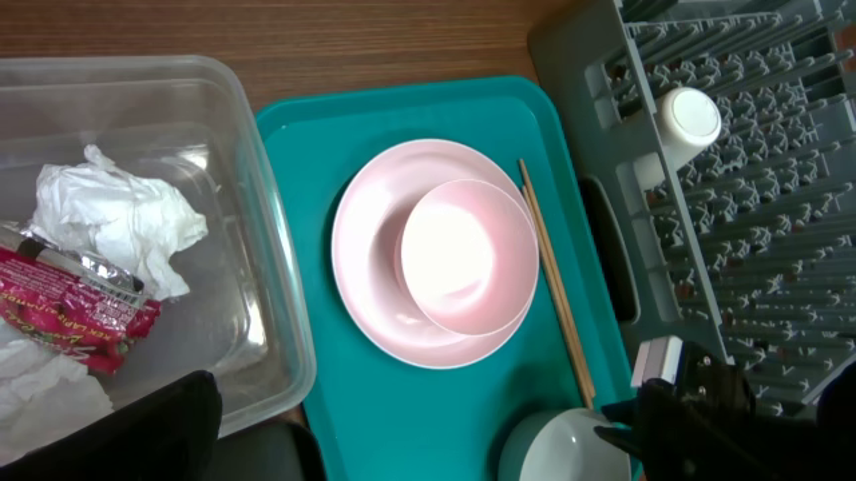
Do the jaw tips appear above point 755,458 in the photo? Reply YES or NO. YES.
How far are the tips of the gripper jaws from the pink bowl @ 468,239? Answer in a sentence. It's 28.8 cm.
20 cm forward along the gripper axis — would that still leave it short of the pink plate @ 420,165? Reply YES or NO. YES.
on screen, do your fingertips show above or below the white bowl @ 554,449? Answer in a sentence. The fingertips appear above the white bowl @ 554,449 in the 2D image.
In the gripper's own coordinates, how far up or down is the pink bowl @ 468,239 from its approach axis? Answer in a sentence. The gripper's vertical error to the pink bowl @ 468,239, expressed in its own frame, is 9.3 cm down.
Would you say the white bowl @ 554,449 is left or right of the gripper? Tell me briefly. Right.
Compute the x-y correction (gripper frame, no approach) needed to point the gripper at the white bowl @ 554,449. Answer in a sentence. Aligning the claw with the white bowl @ 554,449 in the gripper's own frame takes 11.3 cm to the right and 26.8 cm down.
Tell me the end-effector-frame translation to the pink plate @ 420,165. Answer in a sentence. Move the gripper 0.7 cm to the left, 3.0 cm down and 28.3 cm forward.
